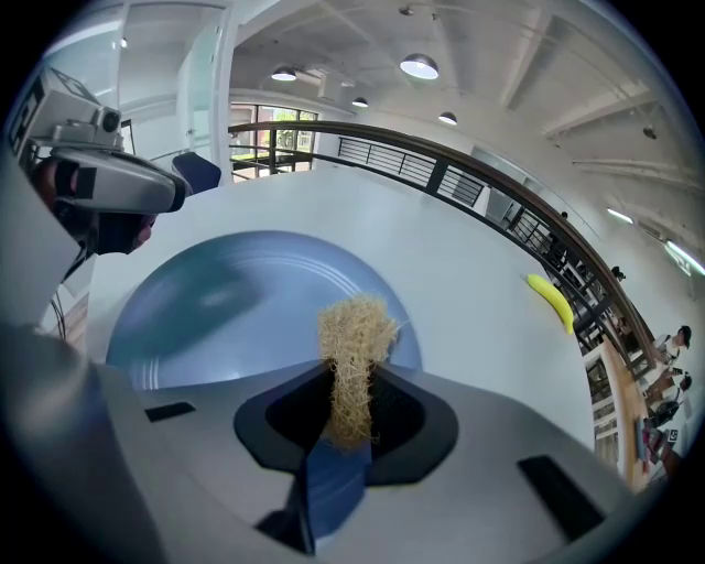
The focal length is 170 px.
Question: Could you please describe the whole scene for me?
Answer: A wide fisheye view looks over a gripper towards a white table, where a straw-coloured fibrous object is held near a round blue dish and a yellow banana-shaped item lies to the right. Another gripper-like device is at the upper left. Beyond the table are a dark railing, hanging lamps, and some people on the right.

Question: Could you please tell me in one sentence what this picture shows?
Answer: A gripper holds a beige, fibrous object over a white table with a large round blue dish and a yellow banana-shaped item on it.

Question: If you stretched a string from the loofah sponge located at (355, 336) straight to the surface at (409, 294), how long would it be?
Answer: I'd say 12.3 centimetres.

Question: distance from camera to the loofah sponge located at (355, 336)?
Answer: 10.3 centimetres from the camera.

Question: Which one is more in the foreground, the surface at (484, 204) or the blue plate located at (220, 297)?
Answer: It looks like the blue plate located at (220, 297) is nearer.

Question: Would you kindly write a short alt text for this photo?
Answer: Fisheye view of a gripper working at a white table in a bright indoor space.

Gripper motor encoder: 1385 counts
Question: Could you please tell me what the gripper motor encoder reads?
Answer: 1385 counts

